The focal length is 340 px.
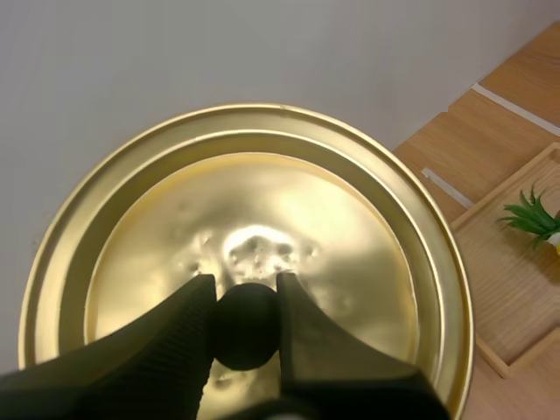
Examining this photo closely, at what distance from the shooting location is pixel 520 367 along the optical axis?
350 millimetres

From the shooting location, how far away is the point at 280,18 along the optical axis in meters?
0.276

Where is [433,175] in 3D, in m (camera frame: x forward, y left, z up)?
(0.499, -0.217, 0.049)

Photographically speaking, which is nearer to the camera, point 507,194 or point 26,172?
point 26,172

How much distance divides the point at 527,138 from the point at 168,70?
1.599 ft

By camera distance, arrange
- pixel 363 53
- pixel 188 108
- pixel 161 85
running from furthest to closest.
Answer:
1. pixel 363 53
2. pixel 188 108
3. pixel 161 85

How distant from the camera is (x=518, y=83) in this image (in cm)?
52.4

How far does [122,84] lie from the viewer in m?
0.238

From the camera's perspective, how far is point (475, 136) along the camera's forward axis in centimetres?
50.6

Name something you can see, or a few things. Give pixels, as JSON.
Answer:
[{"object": "gold lid", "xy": [262, 192]}]

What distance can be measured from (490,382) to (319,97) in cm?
36.5

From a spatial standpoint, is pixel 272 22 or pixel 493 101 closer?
pixel 272 22

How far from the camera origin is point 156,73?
247mm

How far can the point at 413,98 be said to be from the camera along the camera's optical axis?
473 mm

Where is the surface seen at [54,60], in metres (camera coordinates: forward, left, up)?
(0.204, 0.140, 0.090)

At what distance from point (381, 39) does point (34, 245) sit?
0.385 metres

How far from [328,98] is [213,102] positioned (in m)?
0.140

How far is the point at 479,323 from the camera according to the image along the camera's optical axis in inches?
15.40
